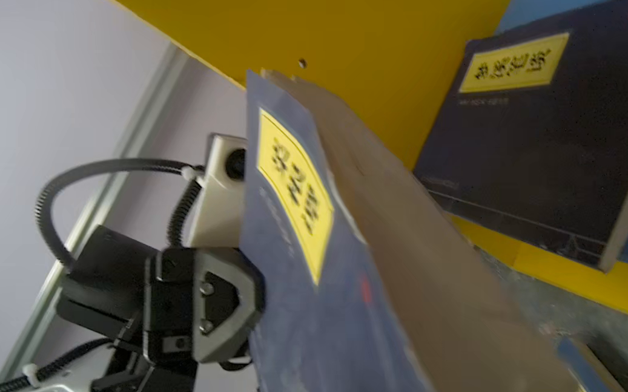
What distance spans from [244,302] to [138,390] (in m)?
0.191

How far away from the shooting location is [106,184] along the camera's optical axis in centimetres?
65.3

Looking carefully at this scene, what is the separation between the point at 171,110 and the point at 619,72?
59.9 cm

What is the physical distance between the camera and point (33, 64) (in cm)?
62.9

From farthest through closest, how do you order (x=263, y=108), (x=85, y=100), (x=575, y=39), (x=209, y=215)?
(x=85, y=100), (x=209, y=215), (x=575, y=39), (x=263, y=108)

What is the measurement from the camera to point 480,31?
0.337 metres

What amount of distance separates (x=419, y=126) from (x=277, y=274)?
194 mm

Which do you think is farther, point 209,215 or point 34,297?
point 34,297

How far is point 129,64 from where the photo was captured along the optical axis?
64.7cm

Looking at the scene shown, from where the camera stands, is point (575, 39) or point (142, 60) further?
point (142, 60)

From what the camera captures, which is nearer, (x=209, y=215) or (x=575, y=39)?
(x=575, y=39)

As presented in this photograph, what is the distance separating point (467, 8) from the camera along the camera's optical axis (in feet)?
1.092

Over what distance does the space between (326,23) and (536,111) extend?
15.6 centimetres

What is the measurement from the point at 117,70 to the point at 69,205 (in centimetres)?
20.1

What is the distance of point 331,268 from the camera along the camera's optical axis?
12.6 cm

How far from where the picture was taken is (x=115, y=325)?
0.336 metres

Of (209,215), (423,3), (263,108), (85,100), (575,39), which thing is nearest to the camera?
(263,108)

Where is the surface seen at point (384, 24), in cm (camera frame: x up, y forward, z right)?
(12.1, 31.4, 5.6)

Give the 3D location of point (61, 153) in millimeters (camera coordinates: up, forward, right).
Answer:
(54, 653, -359)

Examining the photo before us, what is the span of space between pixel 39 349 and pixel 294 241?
2.288 feet

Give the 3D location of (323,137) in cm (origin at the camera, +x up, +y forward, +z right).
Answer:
(1.8, 14.1, 0.4)

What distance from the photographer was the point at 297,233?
0.162 m

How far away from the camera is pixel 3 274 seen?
2.201 feet
